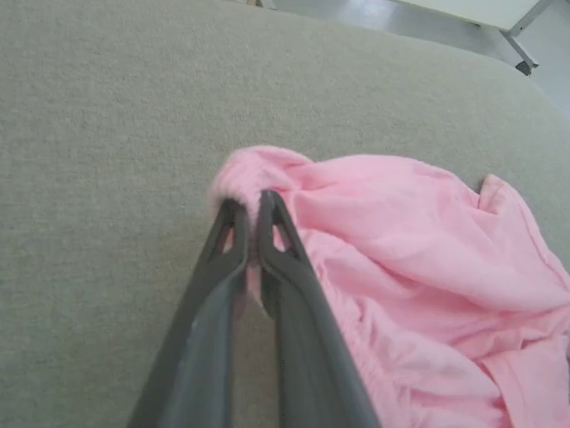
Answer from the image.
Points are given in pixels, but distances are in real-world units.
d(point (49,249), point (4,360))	4.5 centimetres
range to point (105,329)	15.5 centimetres
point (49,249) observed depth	15.6 centimetres
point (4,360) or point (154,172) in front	Point (4,360)
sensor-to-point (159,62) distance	23.7 centimetres
